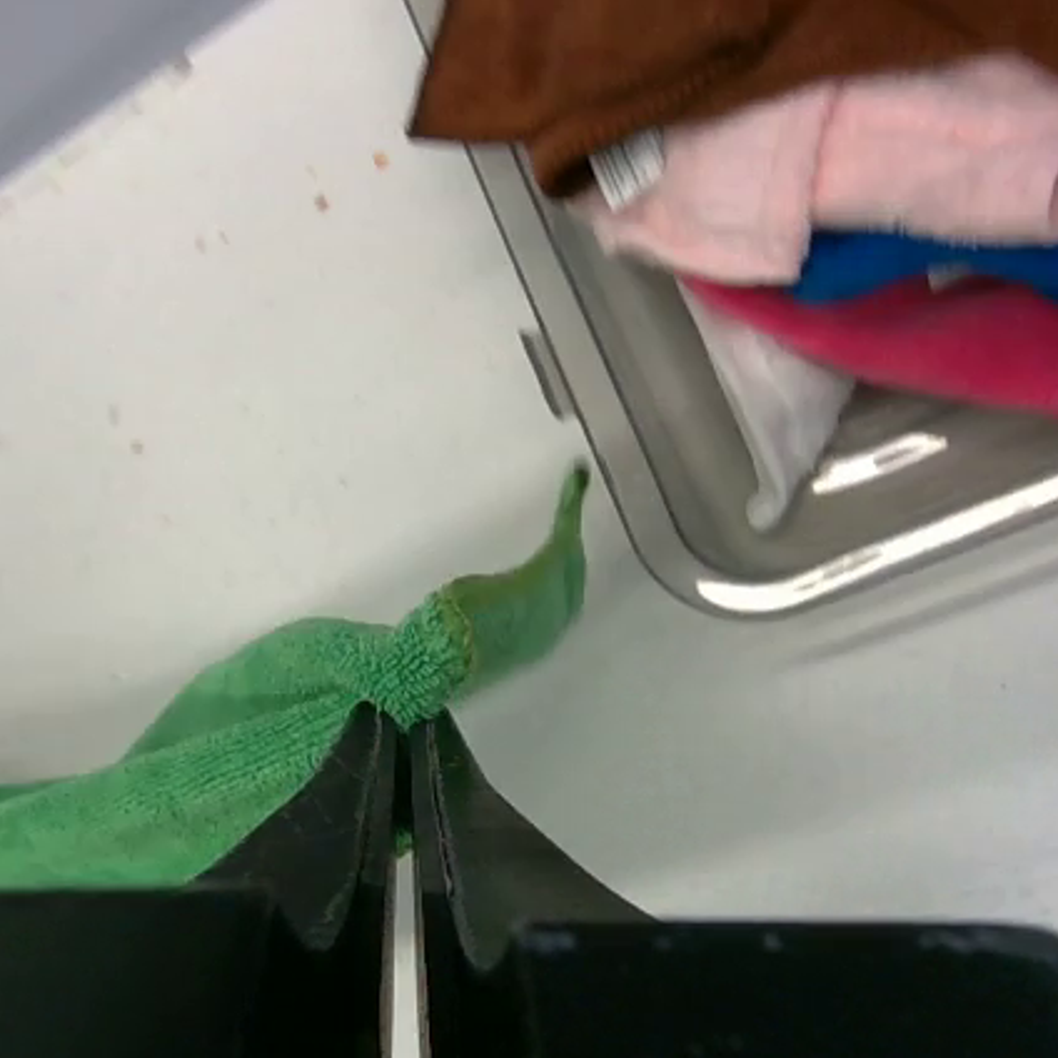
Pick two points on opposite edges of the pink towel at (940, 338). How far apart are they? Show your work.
Actual span ≈ 3.6 cm
Edge pixels: (931, 392), (949, 287)
Apparent span = √((949 - 931)² + (392 - 287)²) = 107 px
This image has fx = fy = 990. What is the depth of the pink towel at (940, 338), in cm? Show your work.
Depth = focal length × actual span / apparent span = 990 × 3.6 / 107 = 33.3 cm
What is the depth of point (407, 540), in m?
0.460
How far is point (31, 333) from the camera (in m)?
0.577
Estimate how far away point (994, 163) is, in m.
0.265
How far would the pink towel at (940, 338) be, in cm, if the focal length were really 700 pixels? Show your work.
Depth = focal length × actual span / apparent span = 700 × 3.6 / 107 = 23.6 cm
